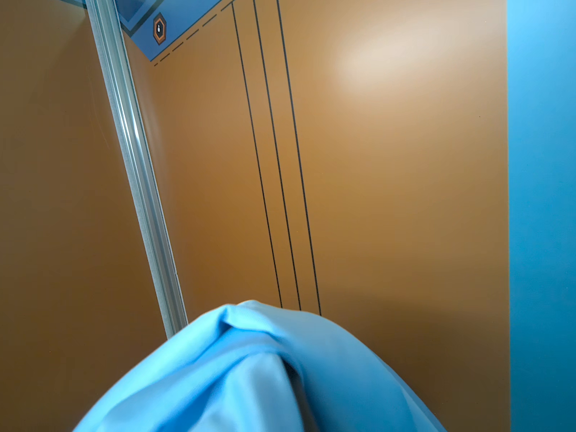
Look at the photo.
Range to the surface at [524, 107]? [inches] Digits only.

8.1

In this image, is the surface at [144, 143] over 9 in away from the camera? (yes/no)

yes

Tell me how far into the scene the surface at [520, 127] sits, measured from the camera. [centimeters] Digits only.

20.8

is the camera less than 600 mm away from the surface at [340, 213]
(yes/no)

yes

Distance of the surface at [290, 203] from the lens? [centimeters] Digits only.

35.2

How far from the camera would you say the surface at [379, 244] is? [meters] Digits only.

0.295

